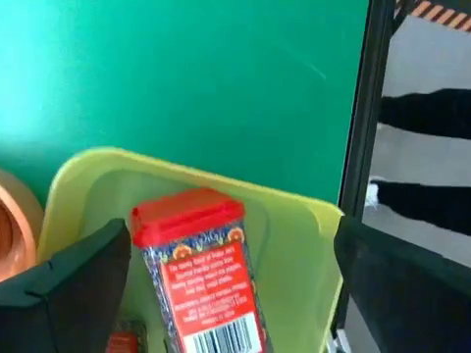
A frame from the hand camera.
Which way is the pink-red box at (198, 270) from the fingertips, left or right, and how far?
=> 1.2 centimeters left
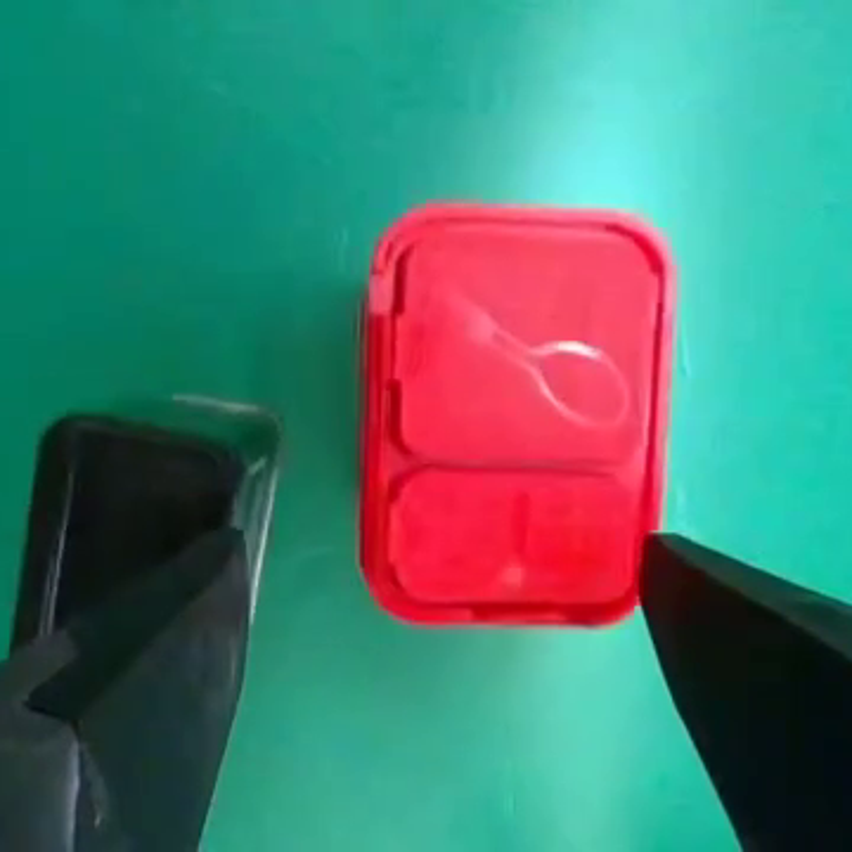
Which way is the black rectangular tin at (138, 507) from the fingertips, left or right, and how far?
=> 4.6 centimeters left
